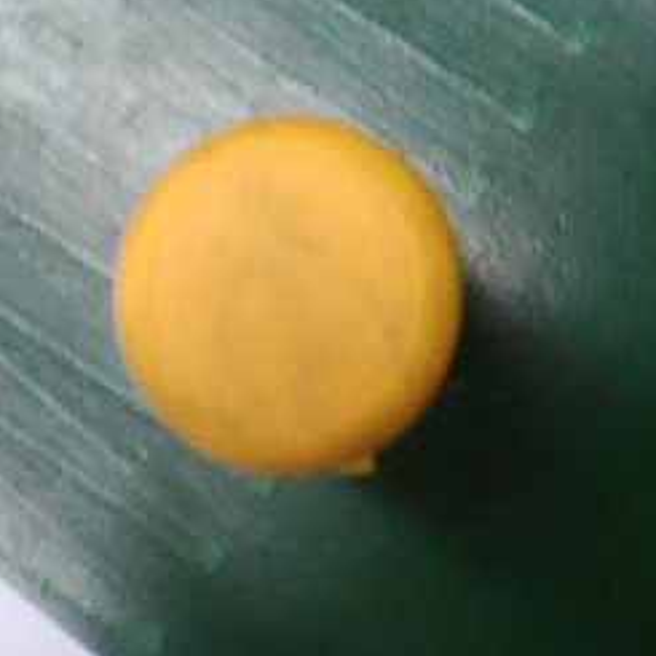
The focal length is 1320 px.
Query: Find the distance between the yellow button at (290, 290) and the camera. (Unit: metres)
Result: 0.137 m
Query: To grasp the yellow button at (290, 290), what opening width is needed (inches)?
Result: 1.5 in
